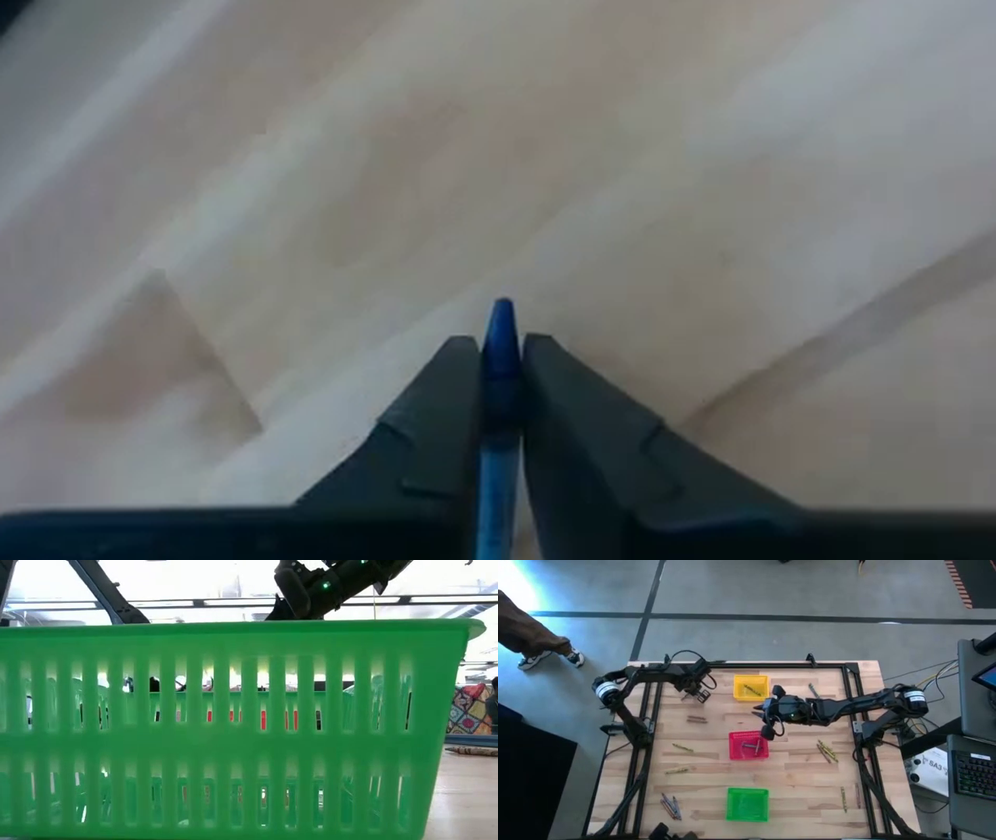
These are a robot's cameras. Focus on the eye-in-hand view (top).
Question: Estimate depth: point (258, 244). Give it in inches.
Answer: Approximately 4.7 inches

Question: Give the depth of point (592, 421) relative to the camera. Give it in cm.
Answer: Approximately 7.8 centimeters

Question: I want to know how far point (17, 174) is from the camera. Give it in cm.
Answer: Approximately 12.9 centimeters

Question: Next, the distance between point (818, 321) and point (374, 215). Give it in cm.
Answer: Approximately 7.1 centimeters

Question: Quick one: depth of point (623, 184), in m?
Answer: Approximately 0.106 meters

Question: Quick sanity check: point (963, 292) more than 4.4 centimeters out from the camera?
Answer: Yes

